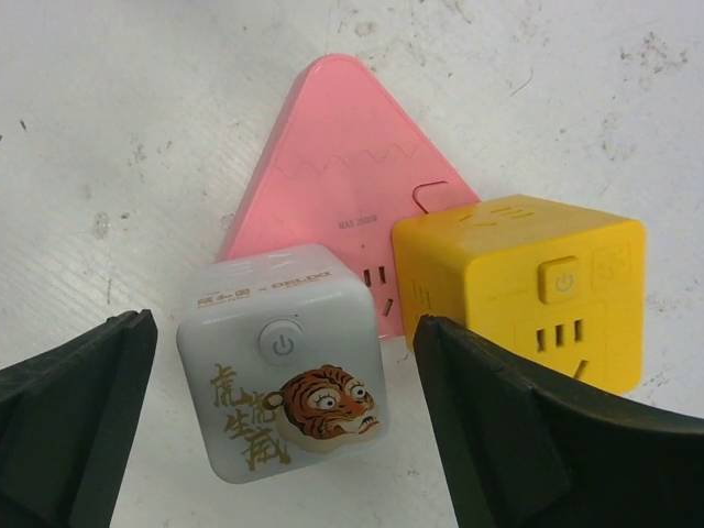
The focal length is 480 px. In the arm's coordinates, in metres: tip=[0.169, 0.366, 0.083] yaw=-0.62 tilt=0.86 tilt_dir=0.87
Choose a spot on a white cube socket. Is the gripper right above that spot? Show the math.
White cube socket: at (278, 347)
Going straight down, the gripper lands at: (283, 321)
Gap right in the picture ≈ -0.003 m
Gap up in the picture ≈ -0.005 m
Picture right, in the arm's axes = (cos(yaw), sin(yaw)) = (cos(-0.62), sin(-0.62)) = (0.814, -0.581)
Picture up, in the arm's axes = (-sin(yaw), cos(yaw)) = (0.581, 0.814)
Move = gap right × picture right + gap up × picture up = -0.003 × (0.814, -0.581) + (-0.005) × (0.581, 0.814) = (-0.005, -0.002) m
Target = tip + move = (0.169, 0.366) + (-0.005, -0.002) = (0.164, 0.364) m
Distance to move = √((-0.005)² + (-0.002)²) = 0.005 m
Lined up (within 0.02 m)? 0.005 < 0.02, so yes
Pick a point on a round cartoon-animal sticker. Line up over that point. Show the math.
Round cartoon-animal sticker: at (325, 406)
Going straight down, the gripper lands at: (283, 321)
Gap right in the picture ≈ 0.011 m
Gap up in the picture ≈ -0.023 m
Picture right, in the arm's axes = (cos(yaw), sin(yaw)) = (cos(-0.62), sin(-0.62)) = (0.814, -0.581)
Picture up, in the arm's axes = (-sin(yaw), cos(yaw)) = (0.581, 0.814)
Move = gap right × picture right + gap up × picture up = 0.011 × (0.814, -0.581) + (-0.023) × (0.581, 0.814) = (-0.004, -0.025) m
Target = tip + move = (0.169, 0.366) + (-0.004, -0.025) = (0.165, 0.341) m
Distance to move = √((-0.004)² + (-0.025)²) = 0.025 m
Lined up already (within 0.02 m)? 0.025 ≥ 0.02, so no
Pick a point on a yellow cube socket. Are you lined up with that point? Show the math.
Yellow cube socket: at (518, 264)
Going straight down, the gripper lands at: (283, 321)
Gap right in the picture ≈ 0.066 m
Gap up in the picture ≈ 0.018 m
Picture right, in the arm's axes = (cos(yaw), sin(yaw)) = (cos(-0.62), sin(-0.62)) = (0.814, -0.581)
Picture up, in the arm's axes = (-sin(yaw), cos(yaw)) = (0.581, 0.814)
Move = gap right × picture right + gap up × picture up = 0.066 × (0.814, -0.581) + 0.018 × (0.581, 0.814) = (0.064, -0.024) m
Target = tip + move = (0.169, 0.366) + (0.064, -0.024) = (0.233, 0.342) m
Distance to move = √(0.064² + (-0.024)²) = 0.068 m
Lined up (within 0.02 m)? 0.068 ≥ 0.02, so no
